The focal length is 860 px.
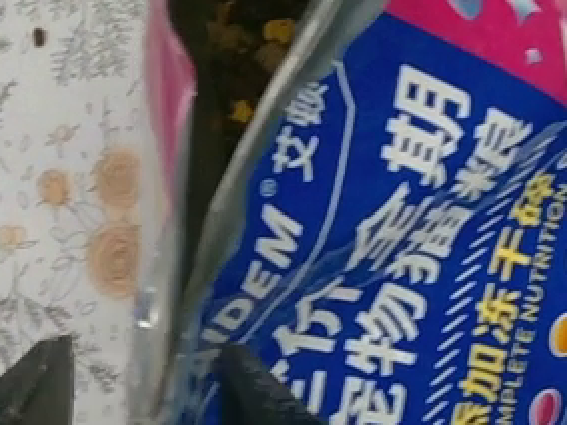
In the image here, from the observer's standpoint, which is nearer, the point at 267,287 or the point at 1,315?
the point at 267,287

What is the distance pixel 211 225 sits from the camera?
0.119 metres

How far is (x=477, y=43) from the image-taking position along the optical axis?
0.177m

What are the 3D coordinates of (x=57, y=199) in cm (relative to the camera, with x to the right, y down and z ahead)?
(-12.2, -0.7, 45.0)

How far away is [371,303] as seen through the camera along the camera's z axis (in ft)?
0.618

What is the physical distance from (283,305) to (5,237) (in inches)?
13.05

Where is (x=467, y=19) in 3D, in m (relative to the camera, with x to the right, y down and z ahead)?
(0.035, -0.037, 0.175)

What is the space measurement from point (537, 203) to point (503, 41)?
0.164 feet

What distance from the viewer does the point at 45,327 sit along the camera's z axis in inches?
17.52

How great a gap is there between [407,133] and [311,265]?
0.031 m

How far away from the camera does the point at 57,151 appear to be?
452mm

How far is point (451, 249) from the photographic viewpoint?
0.199 metres

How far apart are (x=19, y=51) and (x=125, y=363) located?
0.597ft

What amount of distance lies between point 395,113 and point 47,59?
0.336 metres

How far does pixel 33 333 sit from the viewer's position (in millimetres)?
447

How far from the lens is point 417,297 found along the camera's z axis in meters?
0.197

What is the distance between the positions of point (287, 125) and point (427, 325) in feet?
0.237

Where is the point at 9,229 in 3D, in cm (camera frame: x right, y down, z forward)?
(-15.1, 0.9, 45.7)

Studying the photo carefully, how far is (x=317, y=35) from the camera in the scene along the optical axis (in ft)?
0.409
